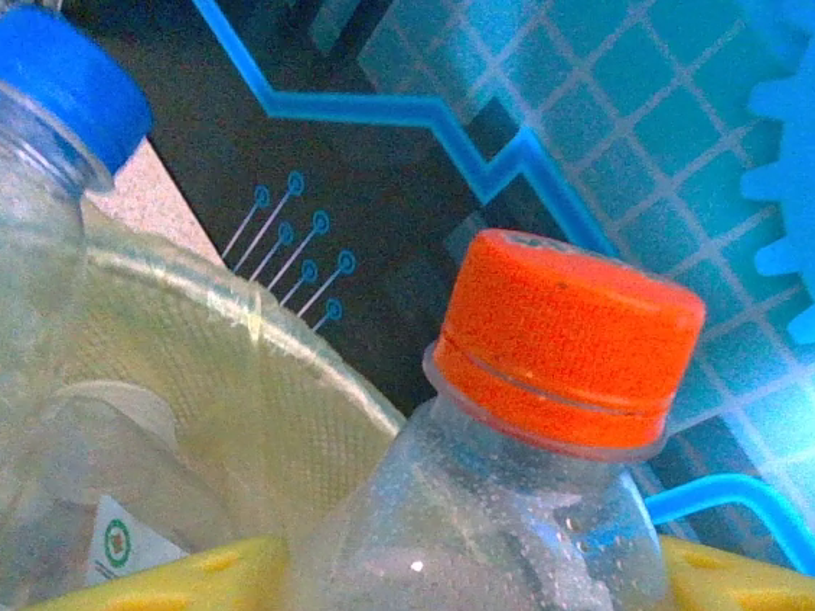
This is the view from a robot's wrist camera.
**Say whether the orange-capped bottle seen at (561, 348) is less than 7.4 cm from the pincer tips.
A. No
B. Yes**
B

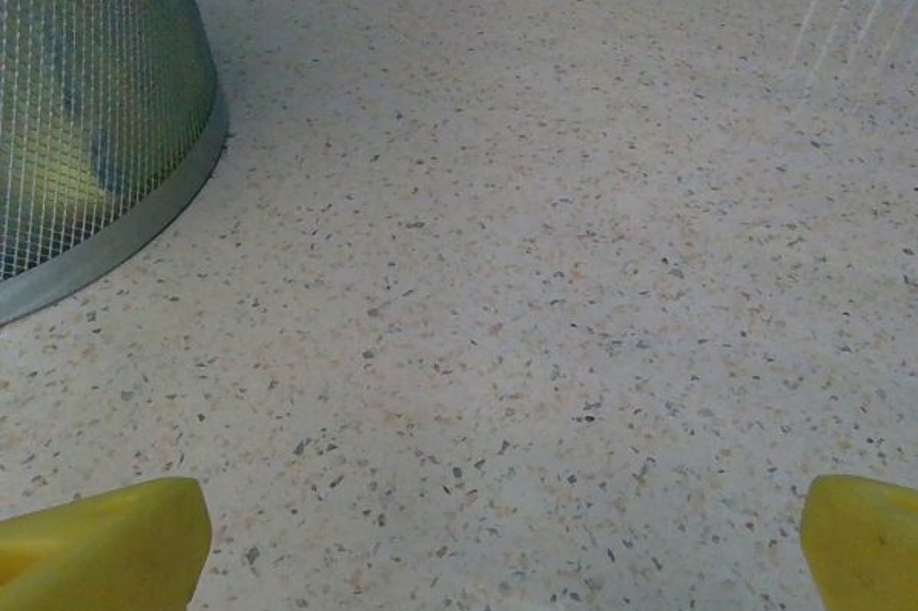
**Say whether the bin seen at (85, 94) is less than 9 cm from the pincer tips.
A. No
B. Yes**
A

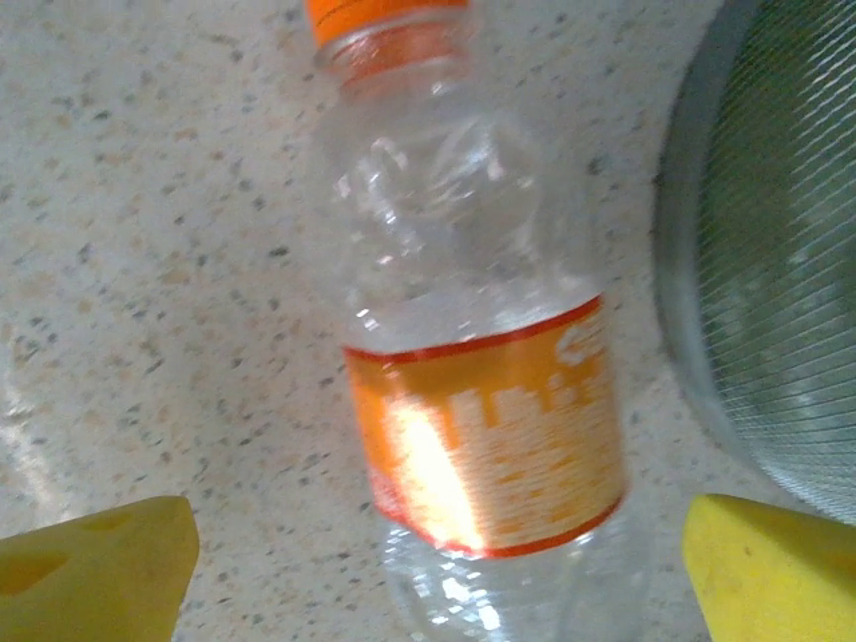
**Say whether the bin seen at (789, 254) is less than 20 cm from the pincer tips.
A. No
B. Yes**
B

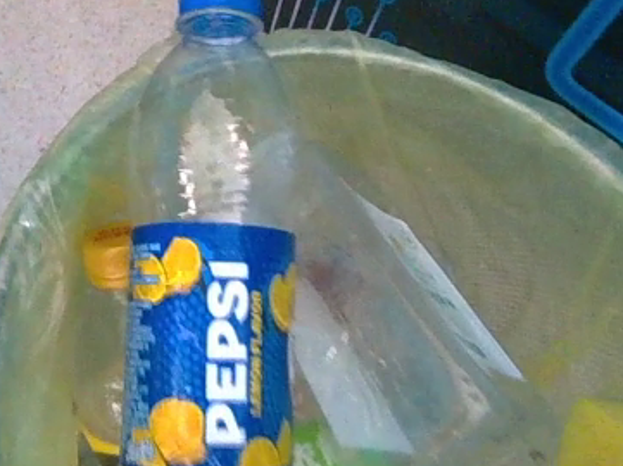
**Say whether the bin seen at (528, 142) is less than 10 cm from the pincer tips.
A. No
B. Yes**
A

